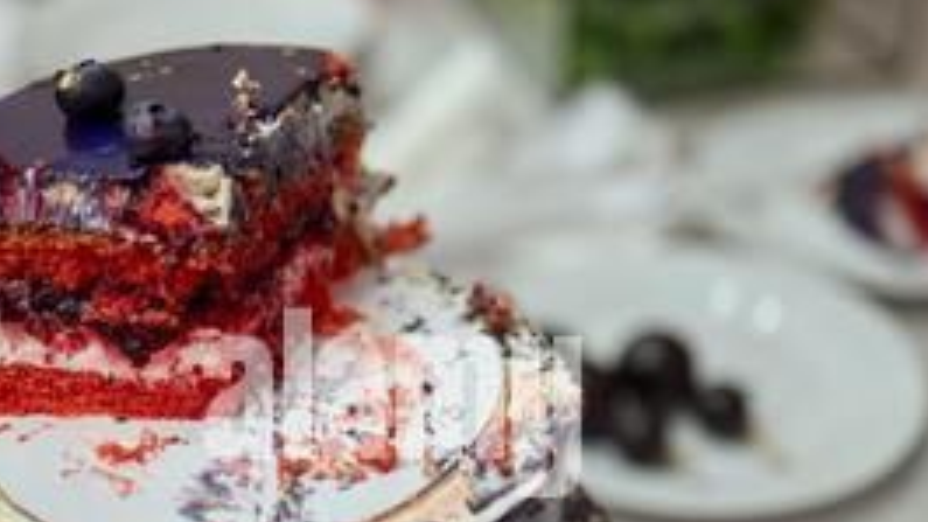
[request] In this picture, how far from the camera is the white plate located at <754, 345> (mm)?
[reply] 1144
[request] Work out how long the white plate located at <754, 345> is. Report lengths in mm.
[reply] 190
